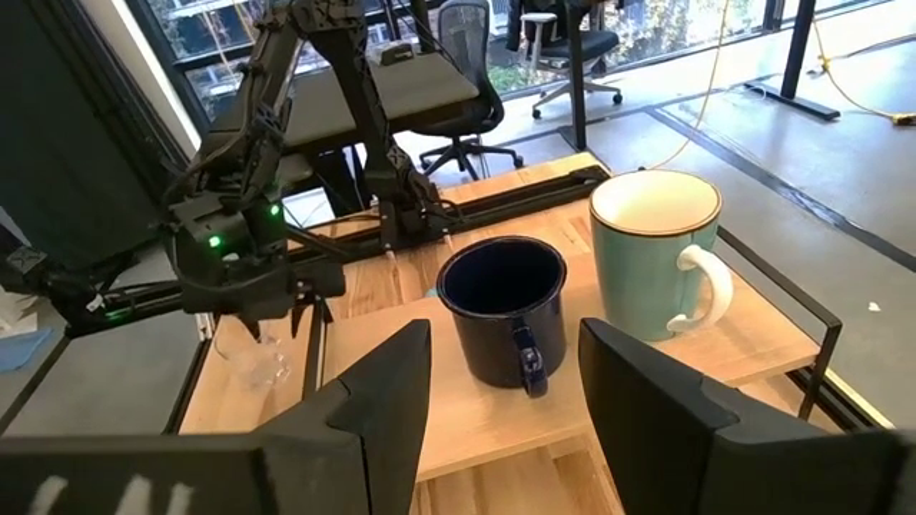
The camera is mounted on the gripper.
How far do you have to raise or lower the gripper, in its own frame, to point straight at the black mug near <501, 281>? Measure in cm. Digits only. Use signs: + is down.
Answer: +10.9
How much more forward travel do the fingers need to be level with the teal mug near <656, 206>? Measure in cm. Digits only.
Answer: 24.4
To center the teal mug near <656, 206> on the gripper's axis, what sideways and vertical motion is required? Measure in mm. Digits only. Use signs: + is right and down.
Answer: (+133, +30)
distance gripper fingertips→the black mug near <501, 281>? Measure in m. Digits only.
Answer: 0.307
